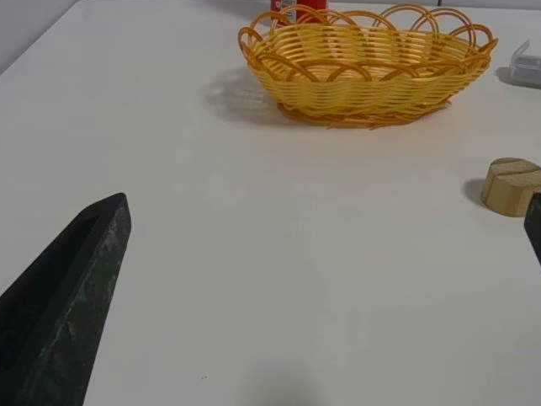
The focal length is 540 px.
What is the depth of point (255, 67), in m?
0.36
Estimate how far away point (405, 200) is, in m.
0.32
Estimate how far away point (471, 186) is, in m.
0.33
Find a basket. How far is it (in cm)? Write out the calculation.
Location: (389, 85)
Opposite edges: (248, 67), (488, 65)
Span in pixels = √((488 − 248)² + (67 − 65)²) = 240 px
True span ≈ 16.3 cm
Depth = focal length × true span ÷ span in pixels = 540 × 16.3 ÷ 240 = 36.7 cm
